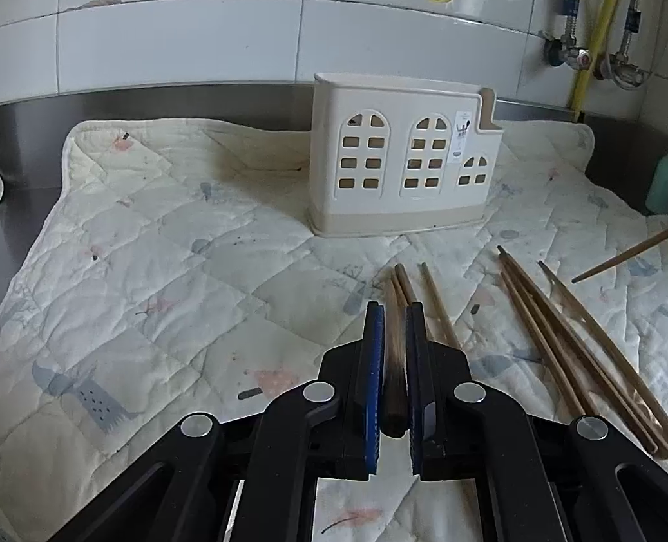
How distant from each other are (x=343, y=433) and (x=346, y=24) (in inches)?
19.07

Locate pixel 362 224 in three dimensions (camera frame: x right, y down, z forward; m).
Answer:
(0.028, -0.044, 0.376)

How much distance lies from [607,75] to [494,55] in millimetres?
231

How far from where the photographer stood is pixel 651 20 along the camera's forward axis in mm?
448

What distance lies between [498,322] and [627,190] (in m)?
0.531

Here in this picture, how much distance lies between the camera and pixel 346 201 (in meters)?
0.361

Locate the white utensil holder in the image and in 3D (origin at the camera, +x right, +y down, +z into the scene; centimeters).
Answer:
(403, 164), at (6.3, -9.7, 34.8)

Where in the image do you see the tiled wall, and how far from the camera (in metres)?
(393, 35), 0.441 metres

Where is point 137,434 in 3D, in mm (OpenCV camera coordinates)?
(-112, 94, 190)

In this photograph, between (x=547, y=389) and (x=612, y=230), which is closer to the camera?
(x=547, y=389)

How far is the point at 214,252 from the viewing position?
34.0 centimetres

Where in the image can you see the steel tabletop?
(19, 222)

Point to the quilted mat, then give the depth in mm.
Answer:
[167, 280], 302 mm

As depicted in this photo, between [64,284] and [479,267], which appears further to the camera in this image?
[479,267]

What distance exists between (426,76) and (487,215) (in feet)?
0.700

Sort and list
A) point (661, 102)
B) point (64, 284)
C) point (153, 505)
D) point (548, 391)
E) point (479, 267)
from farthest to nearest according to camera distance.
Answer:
point (661, 102) → point (479, 267) → point (64, 284) → point (548, 391) → point (153, 505)

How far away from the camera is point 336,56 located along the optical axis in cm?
44.8

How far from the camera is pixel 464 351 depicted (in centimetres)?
26.1

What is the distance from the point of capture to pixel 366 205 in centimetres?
36.6

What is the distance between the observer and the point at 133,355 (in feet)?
0.774

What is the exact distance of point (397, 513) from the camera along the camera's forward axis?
0.552 feet
